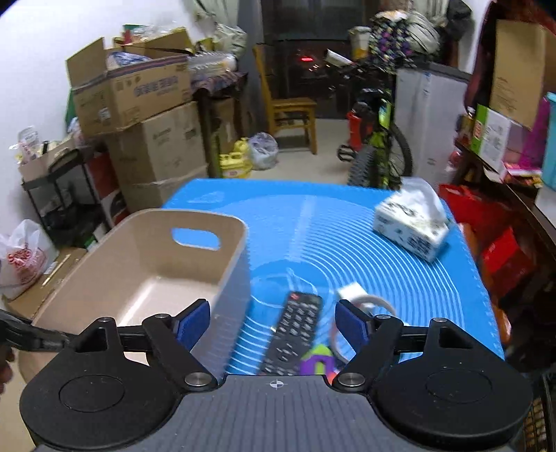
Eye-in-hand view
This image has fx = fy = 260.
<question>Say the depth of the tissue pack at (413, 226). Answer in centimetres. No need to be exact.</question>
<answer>39 cm</answer>
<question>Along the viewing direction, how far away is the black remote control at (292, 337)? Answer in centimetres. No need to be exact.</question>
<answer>29 cm</answer>
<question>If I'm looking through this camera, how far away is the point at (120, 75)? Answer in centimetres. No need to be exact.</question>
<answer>62 cm</answer>
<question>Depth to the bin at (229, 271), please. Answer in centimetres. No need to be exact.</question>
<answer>25 cm</answer>
